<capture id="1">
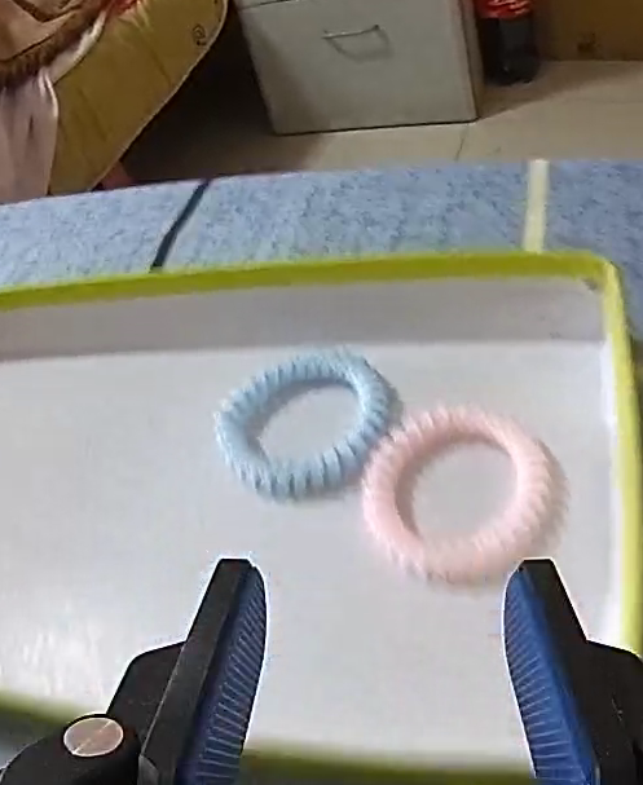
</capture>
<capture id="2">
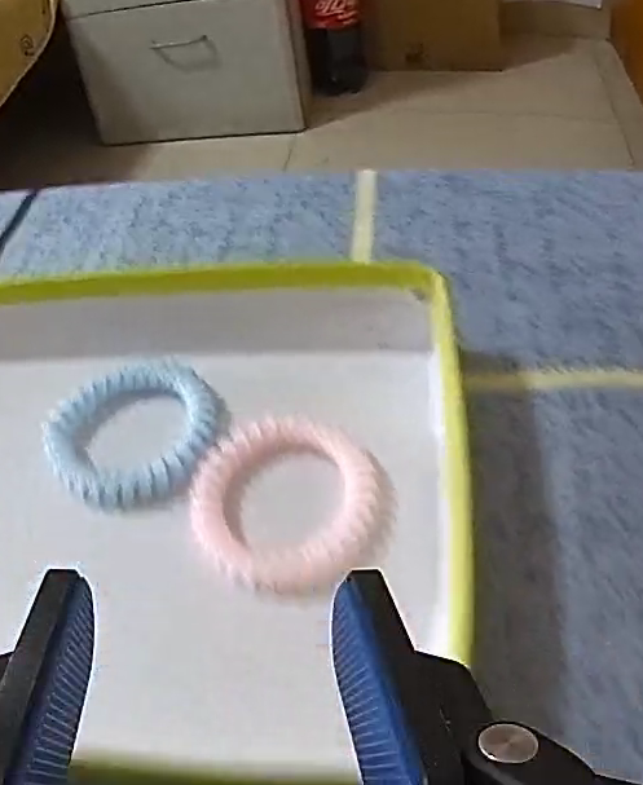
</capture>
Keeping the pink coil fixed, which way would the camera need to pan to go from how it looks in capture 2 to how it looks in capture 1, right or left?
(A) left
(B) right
(A) left
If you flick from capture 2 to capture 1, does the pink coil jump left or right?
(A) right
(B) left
(A) right
